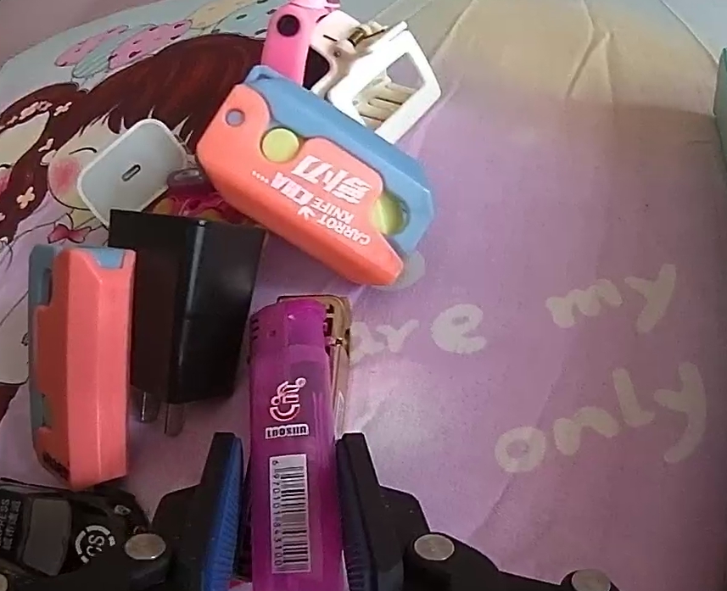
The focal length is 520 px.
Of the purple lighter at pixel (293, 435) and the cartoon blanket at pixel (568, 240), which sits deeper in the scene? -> the cartoon blanket
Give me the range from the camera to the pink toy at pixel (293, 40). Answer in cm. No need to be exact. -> ~16 cm
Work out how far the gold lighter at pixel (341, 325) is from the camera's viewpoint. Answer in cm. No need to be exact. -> ~14 cm
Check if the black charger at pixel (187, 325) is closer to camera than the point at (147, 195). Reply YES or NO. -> YES
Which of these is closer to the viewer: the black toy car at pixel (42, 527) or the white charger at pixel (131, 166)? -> the black toy car
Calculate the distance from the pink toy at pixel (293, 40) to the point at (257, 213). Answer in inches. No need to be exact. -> ~3 in
